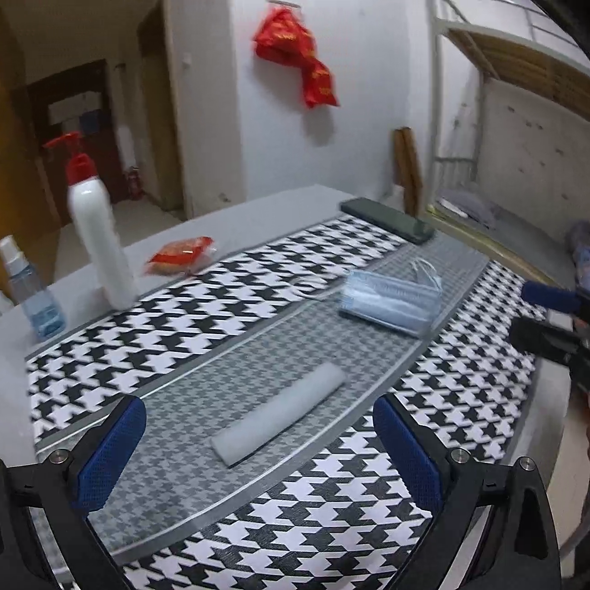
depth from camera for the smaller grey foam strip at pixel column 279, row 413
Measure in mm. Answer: 181 millimeters
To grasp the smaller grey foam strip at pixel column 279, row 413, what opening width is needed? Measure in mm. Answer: 24 millimeters
